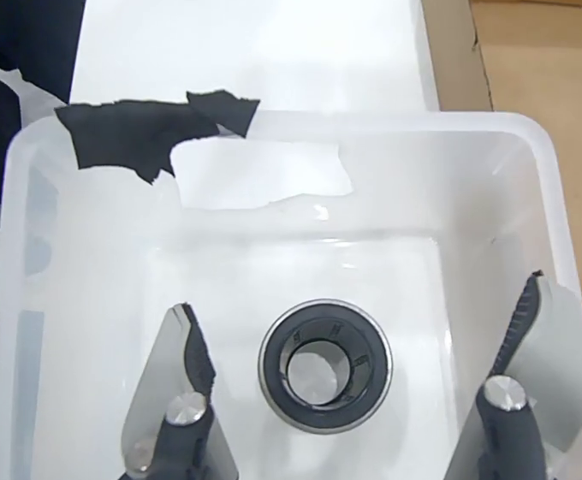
i need the depth for the spot at x=103, y=262 22.2 cm
Where along the depth axis is the spot at x=466, y=328, counting from the camera? 20.6 cm
Please tell me whether the spot at x=454, y=168 or the spot at x=577, y=219 is farther from the camera. the spot at x=577, y=219
Please compute the straight-line distance between the spot at x=466, y=328 and the spot at x=454, y=168. 8.8 cm
Depth estimate for the spot at x=190, y=274, please. 23.4 cm
depth from camera for the spot at x=580, y=80 27.2 cm
What distance separates the spot at x=299, y=467 from the camera? 19.7 cm
What is the Euclidean distance between the spot at x=103, y=262 and the spot at x=299, y=467? 14.3 cm
